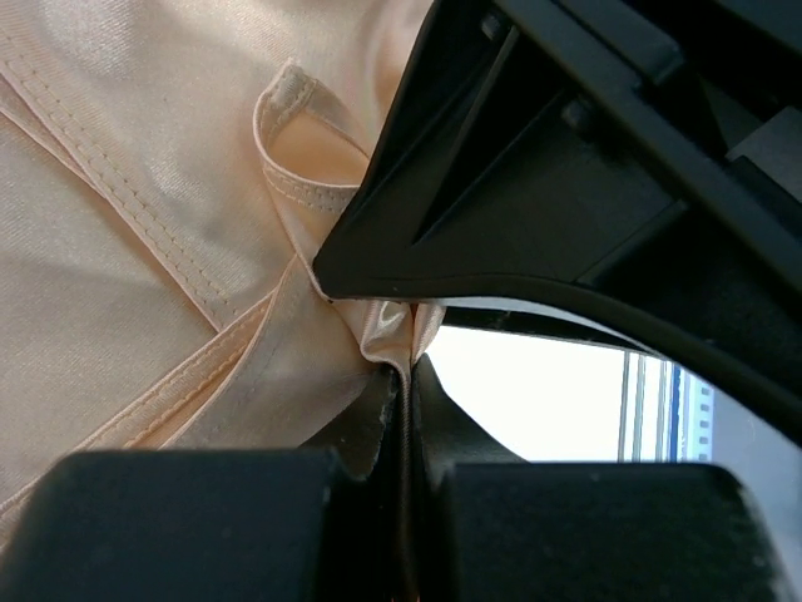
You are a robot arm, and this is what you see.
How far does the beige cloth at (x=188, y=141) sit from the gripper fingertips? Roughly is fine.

roughly 83 mm

